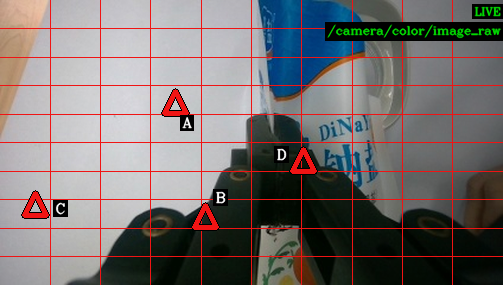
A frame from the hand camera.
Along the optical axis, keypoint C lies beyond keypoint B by 225 mm.
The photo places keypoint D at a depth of 87 mm.
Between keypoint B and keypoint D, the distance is 40 mm.
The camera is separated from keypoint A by 258 mm.
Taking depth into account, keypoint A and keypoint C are 200 mm apart.
